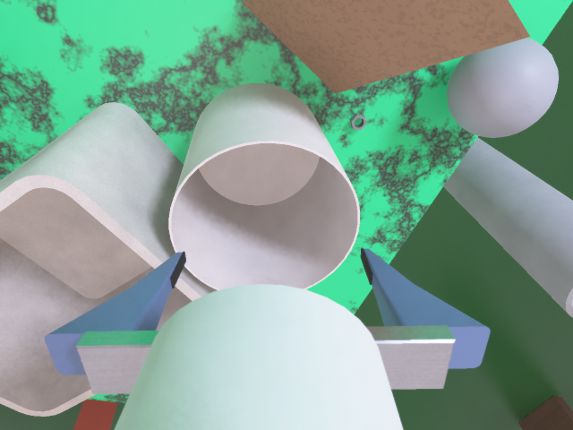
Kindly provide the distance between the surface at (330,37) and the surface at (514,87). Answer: about 10.0 centimeters
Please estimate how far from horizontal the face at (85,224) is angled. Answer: about 0 degrees
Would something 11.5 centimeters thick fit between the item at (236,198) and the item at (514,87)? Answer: no
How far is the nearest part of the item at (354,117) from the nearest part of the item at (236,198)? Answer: about 2.2 centimeters
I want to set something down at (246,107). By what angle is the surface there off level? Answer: about 90 degrees
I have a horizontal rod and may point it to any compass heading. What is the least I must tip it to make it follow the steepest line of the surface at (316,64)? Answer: about 60 degrees
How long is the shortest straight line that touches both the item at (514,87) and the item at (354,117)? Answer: about 5.1 centimeters
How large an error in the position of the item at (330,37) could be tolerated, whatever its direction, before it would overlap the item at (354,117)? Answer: about 2.0 centimeters
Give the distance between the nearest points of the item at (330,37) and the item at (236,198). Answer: about 1.7 centimeters
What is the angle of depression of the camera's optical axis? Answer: about 56 degrees
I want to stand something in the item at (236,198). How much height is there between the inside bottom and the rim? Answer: about 9.4 centimeters
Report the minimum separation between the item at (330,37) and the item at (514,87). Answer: about 3.6 centimeters
